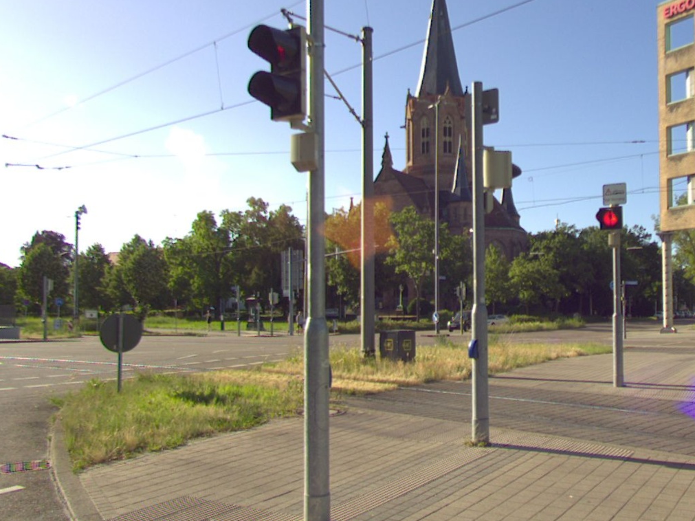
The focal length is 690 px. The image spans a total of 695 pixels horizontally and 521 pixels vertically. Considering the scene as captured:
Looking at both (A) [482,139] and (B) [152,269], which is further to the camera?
(B) [152,269]

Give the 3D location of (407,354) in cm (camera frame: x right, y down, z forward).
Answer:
(129, 189, 1414)

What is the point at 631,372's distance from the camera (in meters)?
13.1

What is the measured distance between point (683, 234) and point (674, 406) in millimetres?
49627

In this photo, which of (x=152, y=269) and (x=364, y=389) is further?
(x=152, y=269)

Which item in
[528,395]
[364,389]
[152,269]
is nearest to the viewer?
[528,395]

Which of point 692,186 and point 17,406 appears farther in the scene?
point 692,186

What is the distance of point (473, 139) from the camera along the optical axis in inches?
269

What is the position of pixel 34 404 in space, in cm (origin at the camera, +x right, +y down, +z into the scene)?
(-459, 210, 1097)

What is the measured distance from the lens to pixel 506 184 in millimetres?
6902

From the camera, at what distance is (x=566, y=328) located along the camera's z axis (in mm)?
61022

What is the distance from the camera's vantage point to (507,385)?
11.4 meters

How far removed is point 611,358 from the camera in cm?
1725

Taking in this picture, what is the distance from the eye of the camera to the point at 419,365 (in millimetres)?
13451

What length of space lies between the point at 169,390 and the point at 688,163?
4165 cm

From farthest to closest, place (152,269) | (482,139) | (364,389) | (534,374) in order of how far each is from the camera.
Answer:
(152,269), (534,374), (364,389), (482,139)

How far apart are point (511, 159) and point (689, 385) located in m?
6.26

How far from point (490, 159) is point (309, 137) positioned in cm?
305

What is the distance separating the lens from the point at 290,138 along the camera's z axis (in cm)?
445

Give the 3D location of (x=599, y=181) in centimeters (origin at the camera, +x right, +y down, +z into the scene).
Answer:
(424, -131, 1111)

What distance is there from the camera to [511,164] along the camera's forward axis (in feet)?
22.8

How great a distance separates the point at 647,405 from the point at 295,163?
6.85 meters

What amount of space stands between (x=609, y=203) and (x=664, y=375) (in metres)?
3.72
